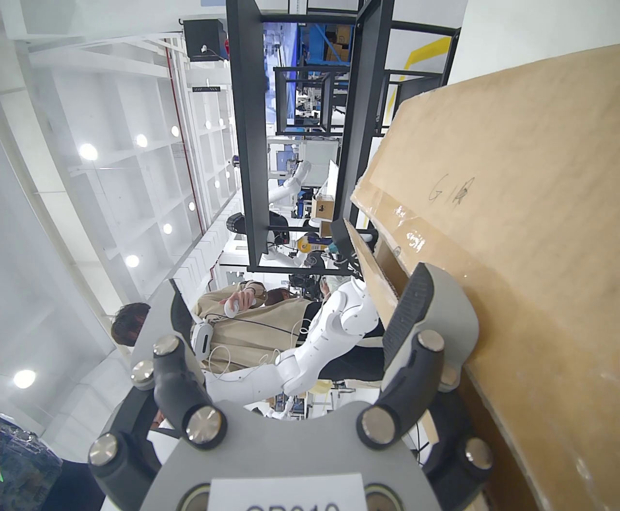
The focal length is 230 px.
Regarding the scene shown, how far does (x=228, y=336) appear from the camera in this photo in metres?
0.924

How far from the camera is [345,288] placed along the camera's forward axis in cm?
49.6

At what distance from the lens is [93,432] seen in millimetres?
2936

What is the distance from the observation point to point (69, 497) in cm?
32.7

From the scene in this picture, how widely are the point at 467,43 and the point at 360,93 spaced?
1.350ft

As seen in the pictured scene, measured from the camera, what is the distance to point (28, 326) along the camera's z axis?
252.2 centimetres

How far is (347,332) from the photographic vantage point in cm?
48.6

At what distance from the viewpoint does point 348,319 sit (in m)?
0.467

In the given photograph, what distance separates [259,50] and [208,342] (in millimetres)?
1036

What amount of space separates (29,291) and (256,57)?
11.604ft

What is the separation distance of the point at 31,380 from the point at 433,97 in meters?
4.147

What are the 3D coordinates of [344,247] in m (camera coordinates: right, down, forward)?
(0.078, -0.022, 0.408)

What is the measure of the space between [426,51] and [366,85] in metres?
1.594

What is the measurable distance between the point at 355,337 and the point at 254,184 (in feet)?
1.696

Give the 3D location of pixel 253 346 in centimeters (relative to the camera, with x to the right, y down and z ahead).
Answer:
(-17.4, 32.5, 91.7)

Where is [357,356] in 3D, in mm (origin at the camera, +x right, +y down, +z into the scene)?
(229, 375, 938)

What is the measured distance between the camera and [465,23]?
34.3cm

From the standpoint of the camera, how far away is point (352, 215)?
68.7cm
